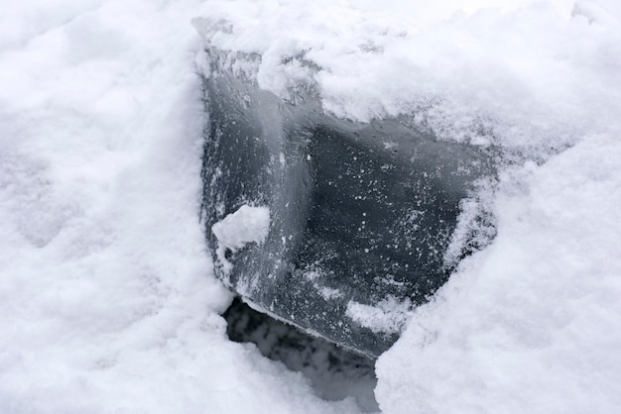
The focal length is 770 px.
the snow crust at (240, 231) tip-to-tip length (millimeters) ... 96
the dark ice block at (330, 207) width estimate (millimeters) ... 357
the snow crust at (240, 231) depth (from camera) (millimeters) ... 1055
